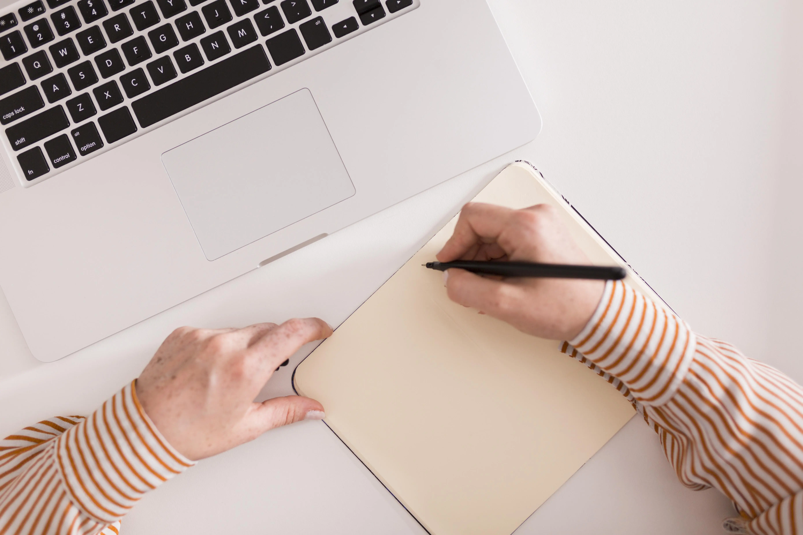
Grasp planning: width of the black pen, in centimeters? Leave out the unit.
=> 0.7
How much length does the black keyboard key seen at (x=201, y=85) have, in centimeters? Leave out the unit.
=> 9.2
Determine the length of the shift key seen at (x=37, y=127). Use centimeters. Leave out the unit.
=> 4.1
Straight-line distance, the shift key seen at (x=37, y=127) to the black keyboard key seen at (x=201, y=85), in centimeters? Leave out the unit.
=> 11.1
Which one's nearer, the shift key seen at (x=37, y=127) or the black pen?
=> black pen
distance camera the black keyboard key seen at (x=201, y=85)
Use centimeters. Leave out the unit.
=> 38.6
